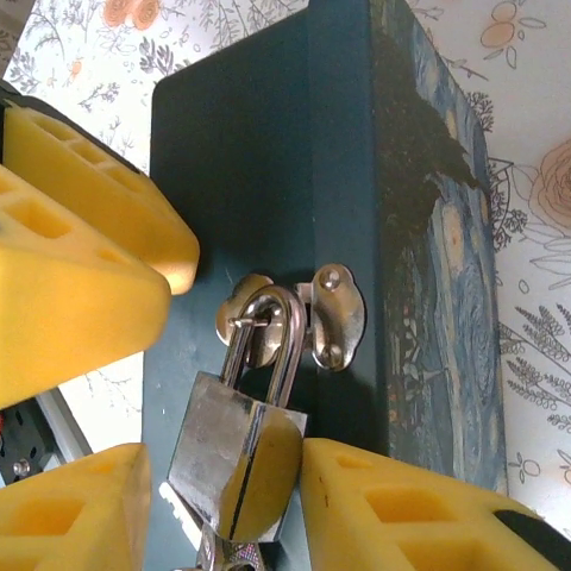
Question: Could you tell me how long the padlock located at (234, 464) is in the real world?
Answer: Approximately 5.1 centimetres

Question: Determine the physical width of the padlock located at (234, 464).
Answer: Approximately 2.6 centimetres

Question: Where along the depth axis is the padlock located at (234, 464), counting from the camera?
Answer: Approximately 9.2 centimetres

